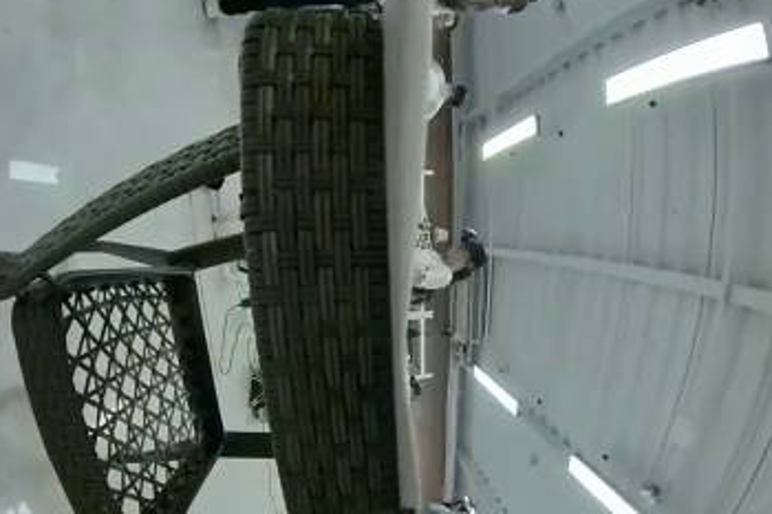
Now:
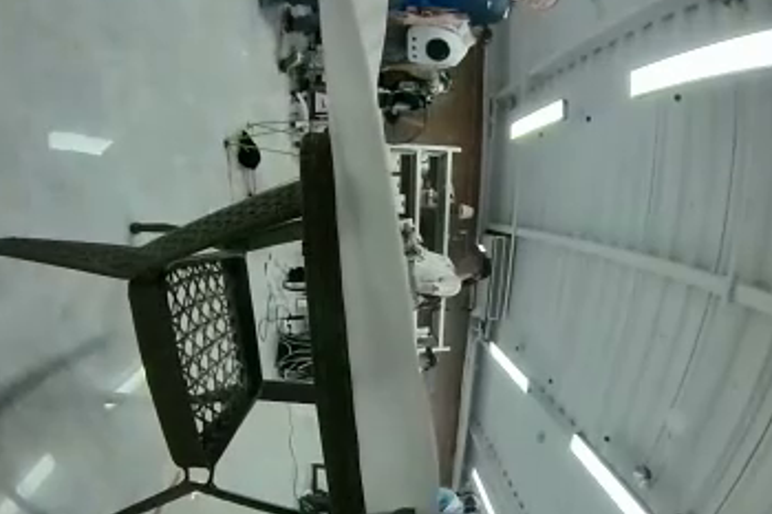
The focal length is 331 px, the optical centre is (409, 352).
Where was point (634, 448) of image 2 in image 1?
[636, 465]
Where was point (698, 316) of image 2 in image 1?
[692, 322]
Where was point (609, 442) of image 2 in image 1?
[609, 460]
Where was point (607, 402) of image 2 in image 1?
[602, 412]
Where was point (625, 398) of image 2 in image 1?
[620, 408]
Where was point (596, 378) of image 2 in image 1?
[592, 388]
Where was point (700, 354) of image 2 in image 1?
[695, 365]
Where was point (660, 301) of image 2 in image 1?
[651, 310]
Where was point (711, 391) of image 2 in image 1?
[705, 402]
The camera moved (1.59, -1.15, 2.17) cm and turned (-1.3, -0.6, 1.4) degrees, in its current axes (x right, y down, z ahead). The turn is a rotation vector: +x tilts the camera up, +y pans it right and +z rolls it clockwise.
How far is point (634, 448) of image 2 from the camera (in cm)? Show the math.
Same point in image 1: (636, 465)
Lens distortion: too large to triangulate
Depth by eye ≈ 253.0 cm
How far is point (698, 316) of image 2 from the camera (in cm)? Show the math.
Same point in image 1: (692, 322)
Lens distortion: too large to triangulate
Depth by eye ≈ 187.4 cm
